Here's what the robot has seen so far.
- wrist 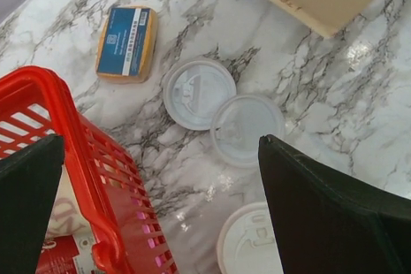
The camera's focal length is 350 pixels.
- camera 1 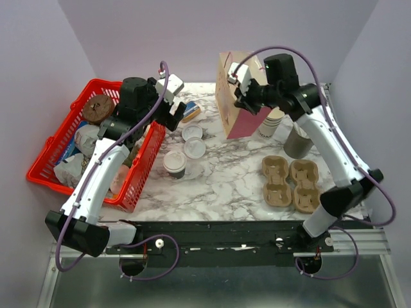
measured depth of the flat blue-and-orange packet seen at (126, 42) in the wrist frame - 48.0 cm
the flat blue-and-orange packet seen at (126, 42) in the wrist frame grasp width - 7.7 cm
